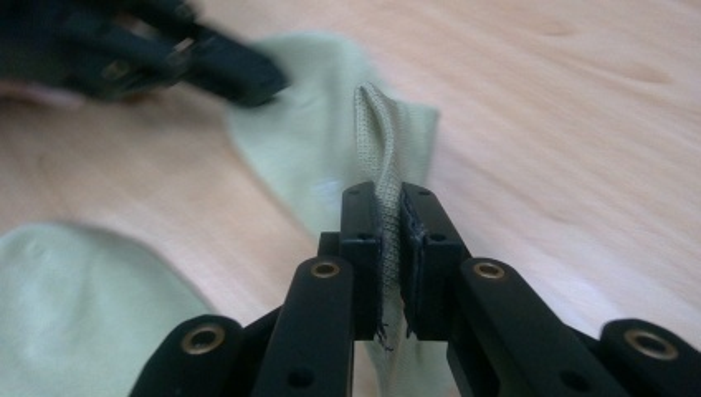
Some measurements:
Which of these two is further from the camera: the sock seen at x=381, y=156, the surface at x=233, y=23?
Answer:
the surface at x=233, y=23
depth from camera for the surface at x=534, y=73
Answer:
about 7.0 inches
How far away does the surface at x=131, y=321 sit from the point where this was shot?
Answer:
about 5.3 inches
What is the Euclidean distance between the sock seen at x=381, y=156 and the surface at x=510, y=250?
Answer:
about 2.8 inches
